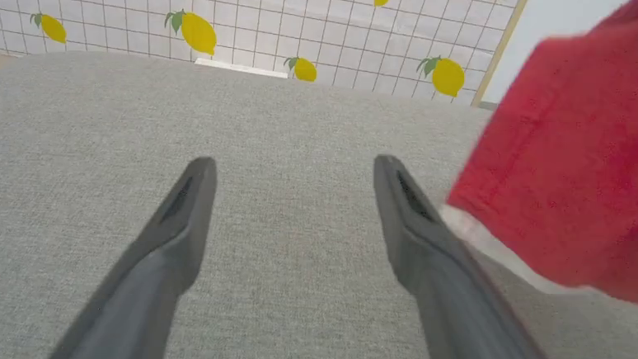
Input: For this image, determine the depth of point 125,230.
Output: Roughly 23.0 cm
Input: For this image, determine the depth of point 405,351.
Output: Roughly 21.2 cm
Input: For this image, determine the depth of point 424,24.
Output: Roughly 88.4 cm
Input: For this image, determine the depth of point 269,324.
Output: Roughly 20.6 cm
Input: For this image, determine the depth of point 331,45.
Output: Roughly 90.8 cm
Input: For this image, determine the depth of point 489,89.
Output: Roughly 117.3 cm
